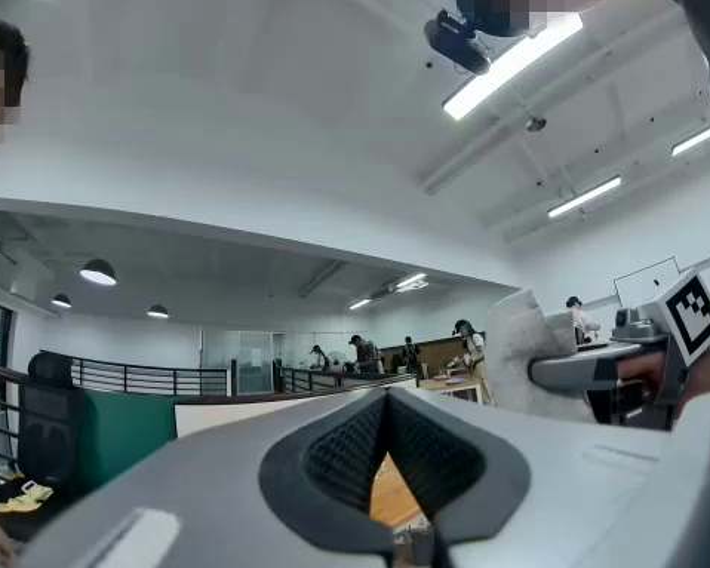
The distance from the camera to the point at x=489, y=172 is 2.78 metres.
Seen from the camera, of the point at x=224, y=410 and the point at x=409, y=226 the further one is the point at x=409, y=226.
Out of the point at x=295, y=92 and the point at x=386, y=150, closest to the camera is the point at x=295, y=92.
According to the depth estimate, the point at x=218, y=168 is 1.65 metres from the camera.
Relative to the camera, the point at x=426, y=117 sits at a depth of 2.20 metres.
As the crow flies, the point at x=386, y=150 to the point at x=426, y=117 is 0.68 metres.
